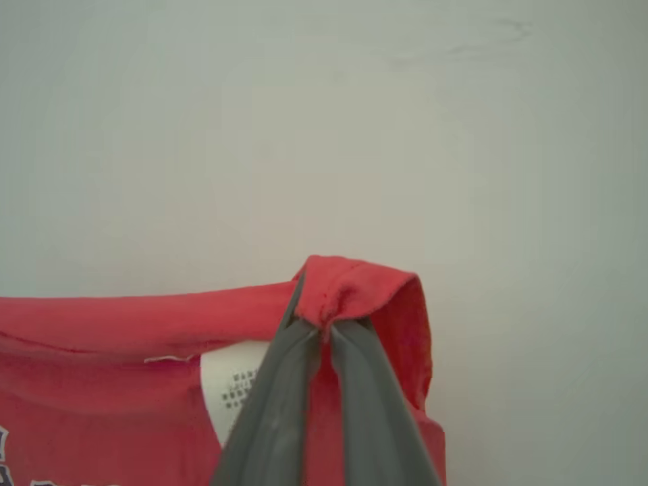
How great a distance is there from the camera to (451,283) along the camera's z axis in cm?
26.7

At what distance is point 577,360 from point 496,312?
0.07 metres

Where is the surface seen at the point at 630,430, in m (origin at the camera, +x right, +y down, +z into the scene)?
(0.248, 0.151, 0.235)

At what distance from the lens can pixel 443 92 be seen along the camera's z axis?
25.2 cm

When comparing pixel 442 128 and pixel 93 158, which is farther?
pixel 93 158

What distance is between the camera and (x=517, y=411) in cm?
26.0

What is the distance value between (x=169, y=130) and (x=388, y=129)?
7.44 inches

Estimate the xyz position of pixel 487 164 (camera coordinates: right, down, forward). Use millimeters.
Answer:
(124, -60, 249)

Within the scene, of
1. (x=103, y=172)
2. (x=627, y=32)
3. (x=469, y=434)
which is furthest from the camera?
(x=103, y=172)

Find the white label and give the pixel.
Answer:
(230, 385)

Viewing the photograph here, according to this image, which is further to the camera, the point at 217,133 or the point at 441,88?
the point at 217,133

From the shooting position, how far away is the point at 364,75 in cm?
26.5

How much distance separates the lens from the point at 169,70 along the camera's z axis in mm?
303

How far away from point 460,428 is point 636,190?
0.759ft

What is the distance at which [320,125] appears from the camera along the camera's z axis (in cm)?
27.3

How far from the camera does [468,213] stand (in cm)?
25.6

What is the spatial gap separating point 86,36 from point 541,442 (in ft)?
1.79

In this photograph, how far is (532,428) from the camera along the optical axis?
257mm
